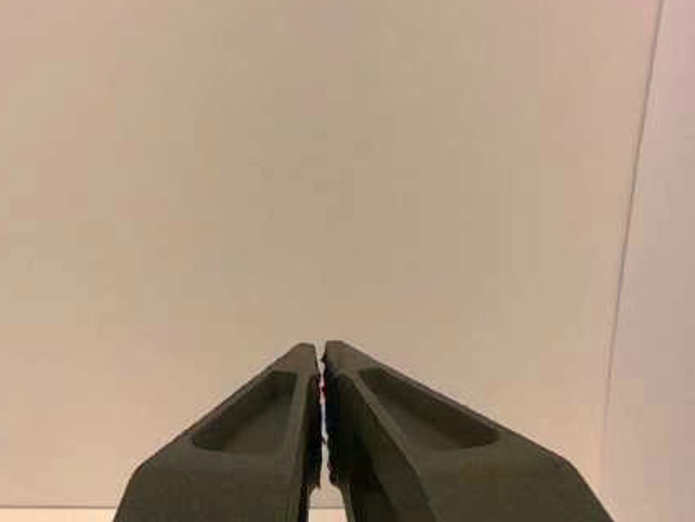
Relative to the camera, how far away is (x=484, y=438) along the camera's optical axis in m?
0.09

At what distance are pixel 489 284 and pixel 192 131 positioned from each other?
267mm

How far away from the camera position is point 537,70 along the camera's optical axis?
1.736 ft

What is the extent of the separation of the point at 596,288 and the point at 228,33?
0.36 meters

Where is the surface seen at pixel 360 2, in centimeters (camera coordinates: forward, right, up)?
(50.2, 0.9, 18.6)

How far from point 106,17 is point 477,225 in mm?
322

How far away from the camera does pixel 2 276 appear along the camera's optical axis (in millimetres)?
545

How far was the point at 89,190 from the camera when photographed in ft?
1.73

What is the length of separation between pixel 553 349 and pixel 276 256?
0.810ft

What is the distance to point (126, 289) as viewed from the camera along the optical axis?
558 millimetres

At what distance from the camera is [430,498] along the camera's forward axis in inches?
3.03

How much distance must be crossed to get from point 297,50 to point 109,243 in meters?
0.21

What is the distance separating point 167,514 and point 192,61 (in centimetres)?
47.5

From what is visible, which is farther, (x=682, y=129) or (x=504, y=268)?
(x=504, y=268)

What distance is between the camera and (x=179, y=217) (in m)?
0.54

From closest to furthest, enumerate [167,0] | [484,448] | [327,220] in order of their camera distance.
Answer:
[484,448] → [167,0] → [327,220]

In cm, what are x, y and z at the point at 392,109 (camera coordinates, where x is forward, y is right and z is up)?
(52.8, 3.2, 11.3)

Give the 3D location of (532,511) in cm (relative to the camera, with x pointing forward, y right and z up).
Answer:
(7.5, 1.9, -2.6)

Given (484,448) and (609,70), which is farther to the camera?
(609,70)

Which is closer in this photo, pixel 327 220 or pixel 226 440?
pixel 226 440

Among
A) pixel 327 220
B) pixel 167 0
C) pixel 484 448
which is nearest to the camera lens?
pixel 484 448

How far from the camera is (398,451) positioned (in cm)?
8.8

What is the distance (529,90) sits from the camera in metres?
0.53
